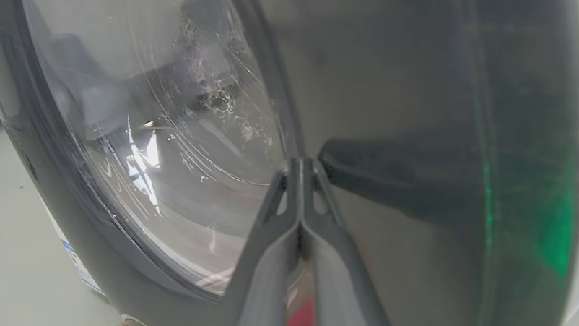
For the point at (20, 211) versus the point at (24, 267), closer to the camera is the point at (24, 267).
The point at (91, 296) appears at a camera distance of 58.2 centimeters.
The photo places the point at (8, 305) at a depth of 55.6 centimeters.
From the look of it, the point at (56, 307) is 56.1 centimeters from the camera.
